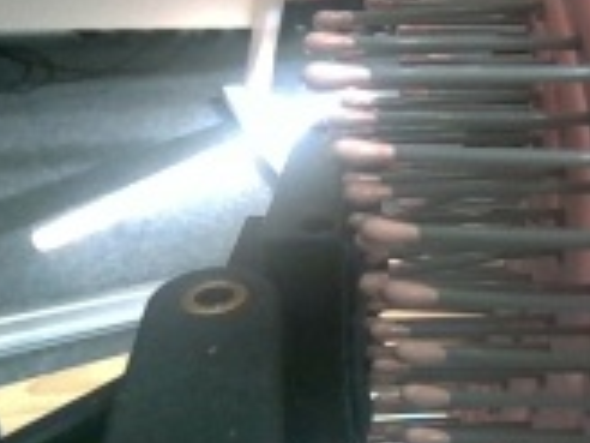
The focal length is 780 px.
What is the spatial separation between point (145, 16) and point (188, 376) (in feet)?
5.53

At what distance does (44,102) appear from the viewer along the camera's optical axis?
5.987 ft

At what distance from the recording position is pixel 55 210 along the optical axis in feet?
5.06

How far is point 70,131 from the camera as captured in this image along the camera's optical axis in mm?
1759

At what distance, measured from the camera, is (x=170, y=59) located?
2100 mm

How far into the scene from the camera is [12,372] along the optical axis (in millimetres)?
1241

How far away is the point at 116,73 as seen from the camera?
78.43 inches

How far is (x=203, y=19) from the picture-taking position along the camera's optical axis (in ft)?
5.67

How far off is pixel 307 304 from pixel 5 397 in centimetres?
40.7

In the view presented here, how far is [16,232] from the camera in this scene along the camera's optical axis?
1.48 m

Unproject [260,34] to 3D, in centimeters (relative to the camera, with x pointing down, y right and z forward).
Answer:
(-42.2, -7.3, 175.5)

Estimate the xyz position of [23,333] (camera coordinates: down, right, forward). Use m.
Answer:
(0.169, -0.414, 1.303)

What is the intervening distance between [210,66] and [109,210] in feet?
2.20

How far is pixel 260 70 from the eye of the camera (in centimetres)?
180.7

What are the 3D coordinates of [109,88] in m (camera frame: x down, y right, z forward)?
(-0.323, -0.437, 1.933)
